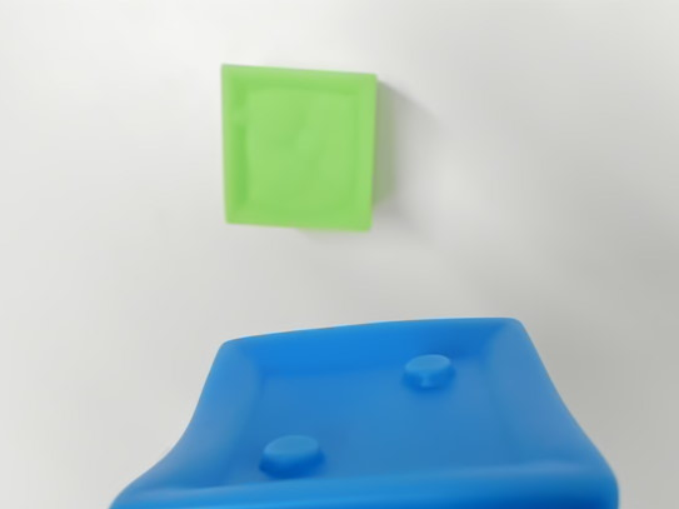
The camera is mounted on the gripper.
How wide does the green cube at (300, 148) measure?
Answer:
Probably around 54 mm.
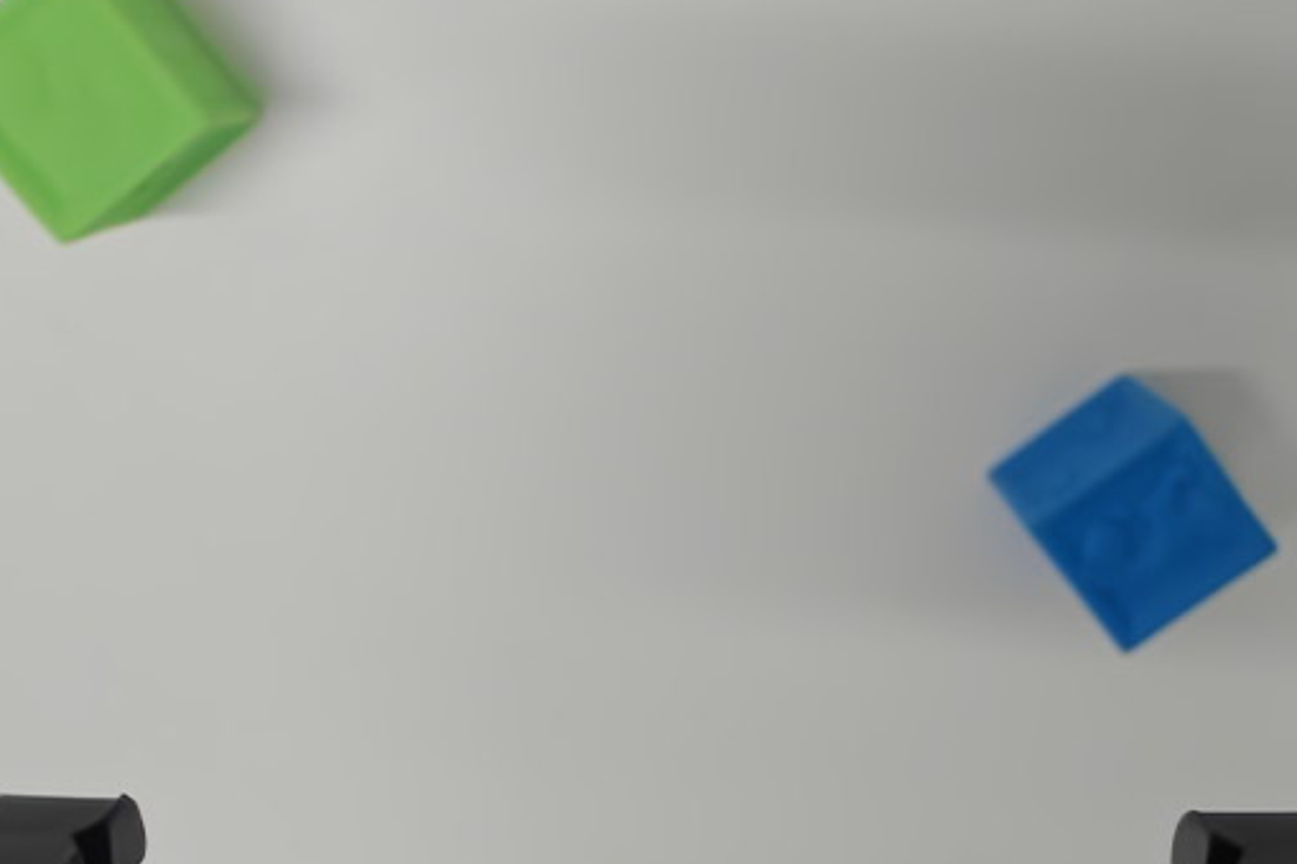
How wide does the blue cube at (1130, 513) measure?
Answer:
Probably around 54 mm.
